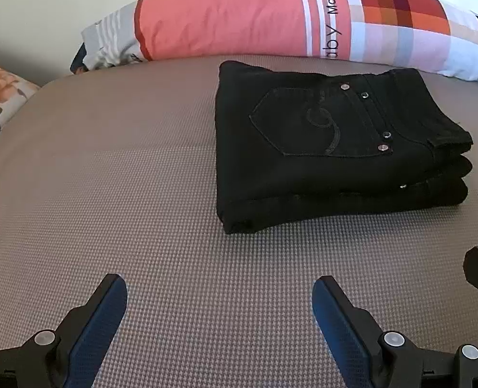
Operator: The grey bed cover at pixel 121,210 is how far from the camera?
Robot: 26.3 centimetres
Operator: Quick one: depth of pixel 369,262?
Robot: 21.3 centimetres
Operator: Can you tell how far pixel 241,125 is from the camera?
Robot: 28.4 centimetres
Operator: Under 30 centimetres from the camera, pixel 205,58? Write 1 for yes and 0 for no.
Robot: 0
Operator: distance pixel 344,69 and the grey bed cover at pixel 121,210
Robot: 41.3 centimetres
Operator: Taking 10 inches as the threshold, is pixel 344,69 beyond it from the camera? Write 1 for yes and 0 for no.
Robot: 1
